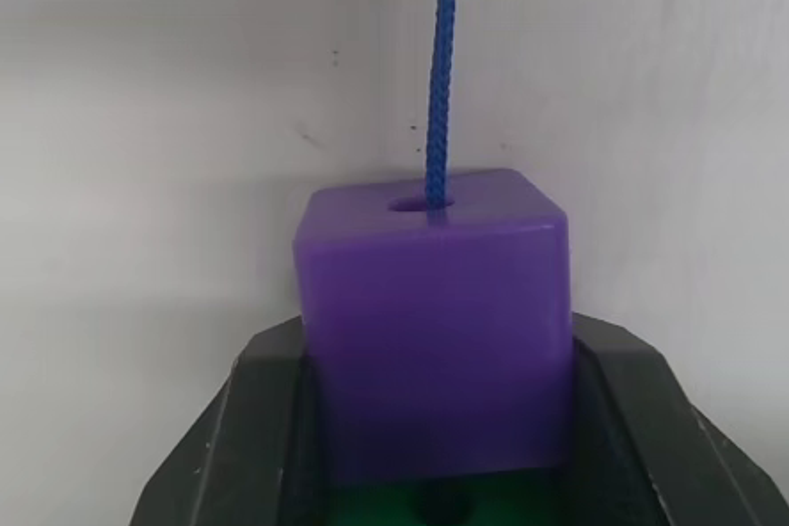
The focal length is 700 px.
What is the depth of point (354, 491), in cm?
8.9
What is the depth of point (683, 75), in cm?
8.7
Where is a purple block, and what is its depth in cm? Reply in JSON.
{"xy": [434, 311], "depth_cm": 7.3}
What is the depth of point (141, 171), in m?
0.098
